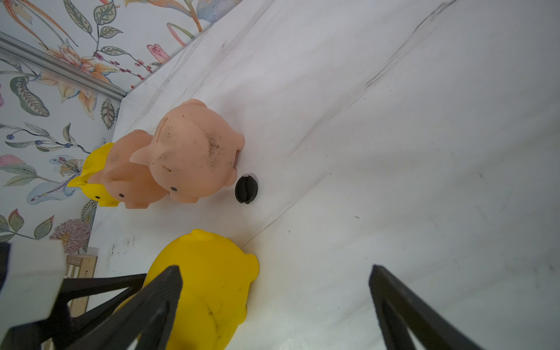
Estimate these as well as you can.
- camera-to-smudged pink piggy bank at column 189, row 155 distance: 0.216 m.
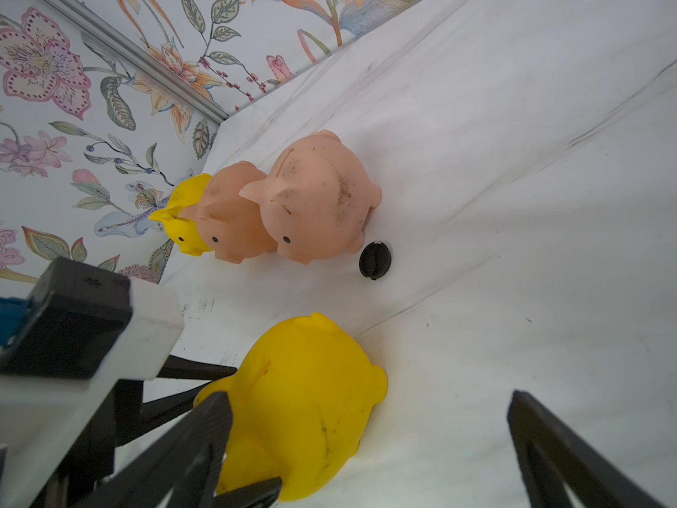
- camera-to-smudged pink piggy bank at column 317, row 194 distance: 0.248 m.
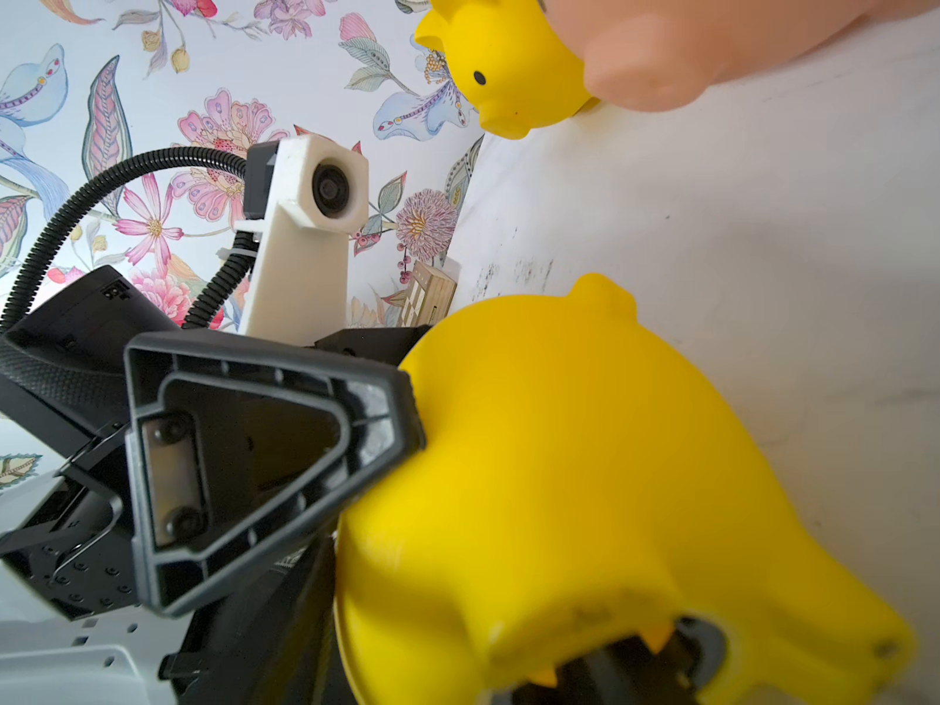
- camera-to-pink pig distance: 0.096 m.
